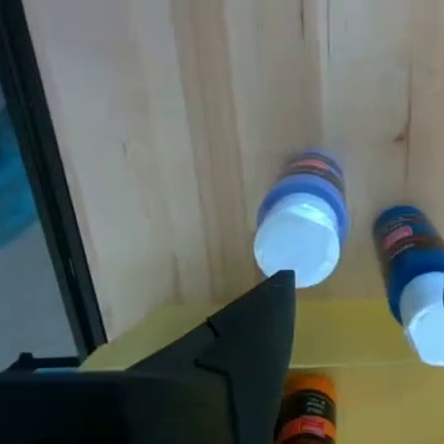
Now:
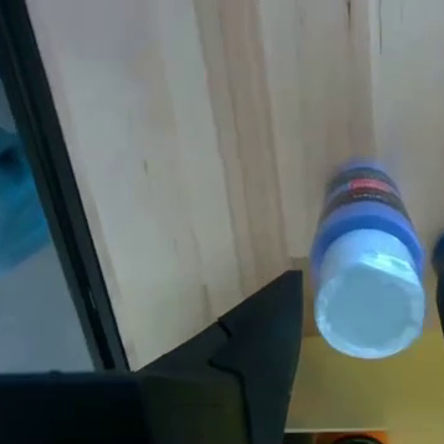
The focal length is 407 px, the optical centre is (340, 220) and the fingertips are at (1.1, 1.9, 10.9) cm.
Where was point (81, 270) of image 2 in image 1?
[62, 239]
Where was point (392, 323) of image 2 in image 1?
[313, 261]
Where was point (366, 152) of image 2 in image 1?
[316, 140]
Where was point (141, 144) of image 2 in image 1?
[120, 127]
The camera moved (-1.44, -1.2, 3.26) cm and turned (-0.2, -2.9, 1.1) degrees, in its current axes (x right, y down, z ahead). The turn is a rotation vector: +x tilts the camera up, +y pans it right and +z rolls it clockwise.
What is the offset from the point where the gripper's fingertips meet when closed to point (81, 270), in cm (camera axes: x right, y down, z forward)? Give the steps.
Same point in image 1: (62, 239)
Lens distortion: small
Corrected for the turn = (62, 239) rotated by (0.2, 2.9, -1.1) degrees = (92, 242)
Shift in y = 242 - 270 = -28 px
Pixels from centre = 242 - 220 = 22 px
Depth = (focal length × move down - pixels from centre × move ahead) / shift = (407 × (-1.2) - 22 × 3.26) / (-28) = (-488.4 - 71.72) / (-28) = -560.12 / (-28) = 20.0 cm
Right of the camera ≈ -12.9 cm
Down from the camera ≈ 2.5 cm
Offset = (right, down, depth) - fingertips = (-12.9, 2.5, 20.0) - (1.1, 1.9, 10.9) = (-14.0, 0.6, 9.1) cm
Would the fingertips close on that exact spot? no
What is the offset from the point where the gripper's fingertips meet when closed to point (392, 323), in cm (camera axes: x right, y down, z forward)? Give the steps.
Same point in image 1: (313, 261)
Lens distortion: small
Corrected for the turn = (313, 261) rotated by (0.2, 2.9, -1.1) degrees = (334, 260)
Shift in y = 260 - 323 = -63 px
Pixels from centre = 260 - 220 = 40 px
Depth = (focal length × move down - pixels from centre × move ahead) / shift = (407 × (-1.2) - 40 × 3.26) / (-63) = (-488.4 - 130.4) / (-63) = -618.8 / (-63) = 9.8 cm
Right of the camera = (x - centre x) × depth / focal length = (392 - 340) × 9.8 / 407 = 1.3 cm
Down from the camera = (y - centre y) × depth / focal length = (323 - 220) × 9.8 / 407 = 2.5 cm
Offset = (right, down, depth) - fingertips = (1.3, 2.5, 9.8) - (1.1, 1.9, 10.9) = (0.2, 0.6, -1.1) cm
Would the fingertips close on that exact spot? yes
